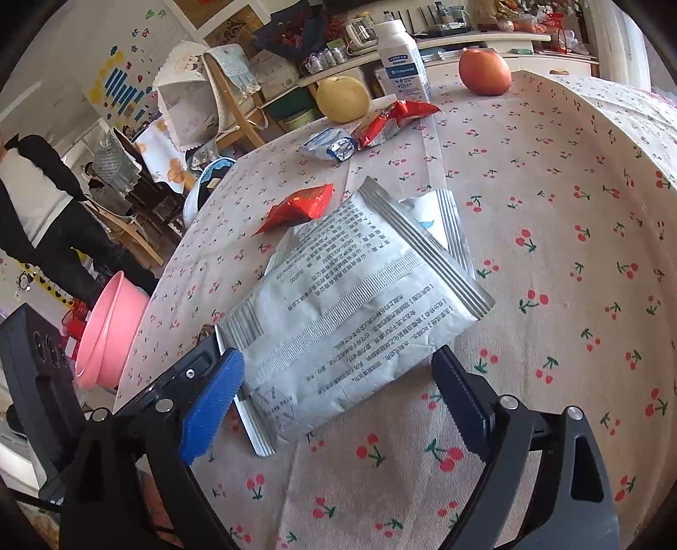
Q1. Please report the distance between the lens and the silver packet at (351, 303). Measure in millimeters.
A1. 118 mm

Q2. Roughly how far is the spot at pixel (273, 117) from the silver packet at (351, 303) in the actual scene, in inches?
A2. 66.3 in

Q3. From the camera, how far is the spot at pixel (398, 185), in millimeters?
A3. 206 mm

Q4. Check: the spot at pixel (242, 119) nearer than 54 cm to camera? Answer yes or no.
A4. no

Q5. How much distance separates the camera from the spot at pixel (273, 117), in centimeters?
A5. 137.7 cm

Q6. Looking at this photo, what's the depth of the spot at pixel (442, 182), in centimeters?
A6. 18.5 cm

